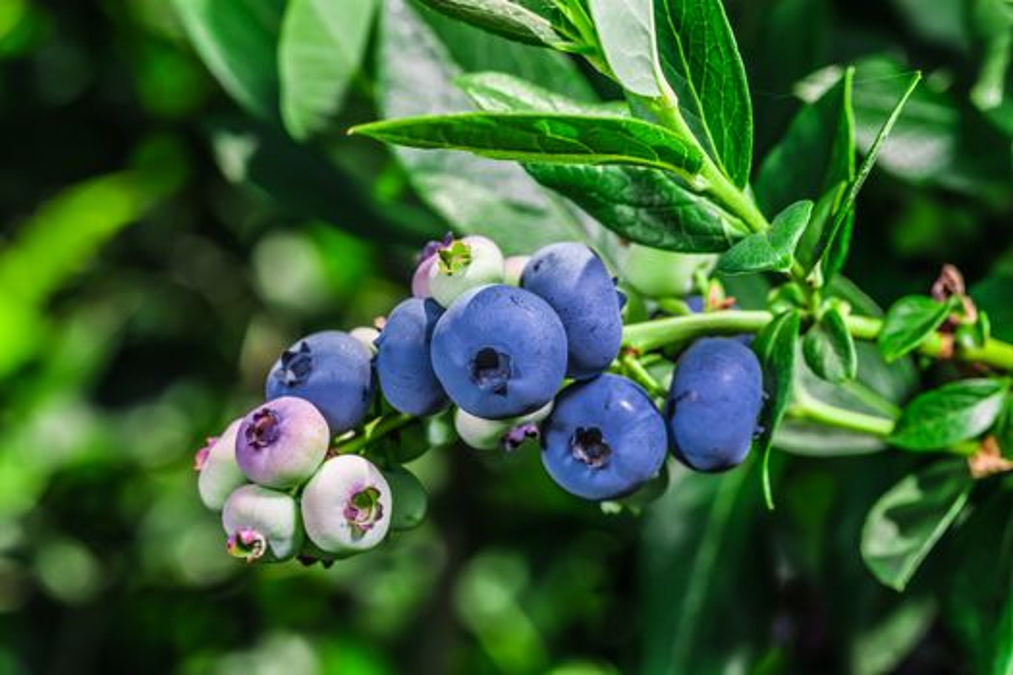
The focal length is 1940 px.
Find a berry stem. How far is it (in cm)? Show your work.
Location: (857, 421)
Opposite edges: (792, 404), (977, 450)
Size in pixels = √((977 - 792)² + (450 - 404)²) = 191 px
True size ≈ 2.7 cm
Distance from the camera = focal length × true size / size in pixels = 1940 × 2.7 / 191 = 27.4 cm
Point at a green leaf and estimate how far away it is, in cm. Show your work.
Location: (543, 139)
Opposite edges: (354, 128), (697, 151)
Size in pixels = √((697 - 354)² + (151 - 128)²) = 344 px
True size ≈ 3.9 cm
Distance from the camera = focal length × true size / size in pixels = 1940 × 3.9 / 344 = 22.0 cm
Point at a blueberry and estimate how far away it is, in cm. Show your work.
Location: (500, 351)
Opposite edges: (440, 319), (558, 386)
Size in pixels = √((558 - 440)² + (386 - 319)²) = 136 px
True size ≈ 1.5 cm
Distance from the camera = focal length × true size / size in pixels = 1940 × 1.5 / 136 = 21.4 cm
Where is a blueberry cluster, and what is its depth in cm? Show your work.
Location: (494, 394)
Opposite edges: (197, 463), (745, 344)
Size in pixels = √((745 - 197)² + (463 - 344)²) = 561 px
True size ≈ 6.5 cm
Distance from the camera = focal length × true size / size in pixels = 1940 × 6.5 / 561 = 22.5 cm
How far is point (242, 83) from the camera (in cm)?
34.6
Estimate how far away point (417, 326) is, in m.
0.225
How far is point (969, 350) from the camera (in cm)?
26.3
